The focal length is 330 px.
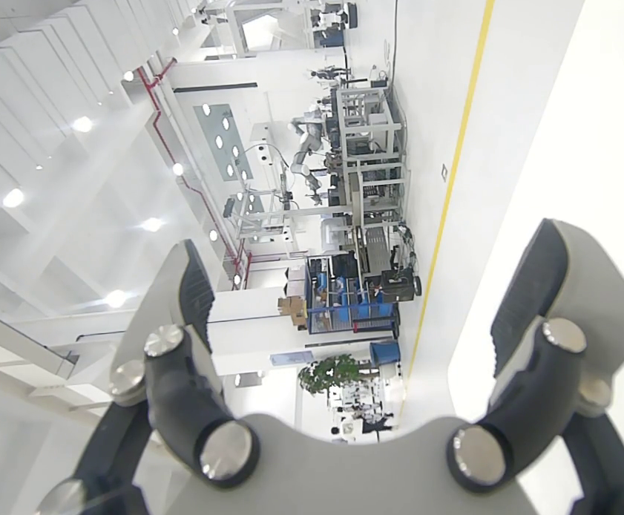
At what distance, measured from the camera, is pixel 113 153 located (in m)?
4.73

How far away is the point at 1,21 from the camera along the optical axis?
3.39 meters

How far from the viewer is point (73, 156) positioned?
15.096 feet

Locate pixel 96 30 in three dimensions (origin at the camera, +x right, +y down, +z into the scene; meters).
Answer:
(-2.293, -2.492, 3.644)

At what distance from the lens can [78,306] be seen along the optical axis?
5148 millimetres

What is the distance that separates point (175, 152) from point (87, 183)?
2171 millimetres

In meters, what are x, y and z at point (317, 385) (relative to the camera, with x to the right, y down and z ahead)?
(0.161, 2.194, 6.178)

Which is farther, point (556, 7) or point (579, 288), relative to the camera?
point (556, 7)

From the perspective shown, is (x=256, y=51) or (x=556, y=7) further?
(x=256, y=51)

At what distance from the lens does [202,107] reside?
6.49 m

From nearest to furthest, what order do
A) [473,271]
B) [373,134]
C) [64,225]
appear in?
[473,271]
[373,134]
[64,225]

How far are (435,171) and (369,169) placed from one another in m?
1.04

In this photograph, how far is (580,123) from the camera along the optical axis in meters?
0.26

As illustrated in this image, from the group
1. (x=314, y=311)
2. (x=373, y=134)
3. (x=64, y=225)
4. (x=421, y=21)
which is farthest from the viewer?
(x=314, y=311)

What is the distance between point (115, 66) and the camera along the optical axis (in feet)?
12.85

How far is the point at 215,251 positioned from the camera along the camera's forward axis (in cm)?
731.6

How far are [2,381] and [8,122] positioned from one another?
3050 millimetres

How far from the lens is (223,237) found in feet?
23.59

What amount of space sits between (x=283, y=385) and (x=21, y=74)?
19.496ft

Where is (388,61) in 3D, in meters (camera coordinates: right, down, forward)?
(1.031, -2.633, 4.015)

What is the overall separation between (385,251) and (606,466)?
4736 millimetres

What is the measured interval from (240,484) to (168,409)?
0.075 feet

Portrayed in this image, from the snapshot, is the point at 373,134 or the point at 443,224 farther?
the point at 373,134
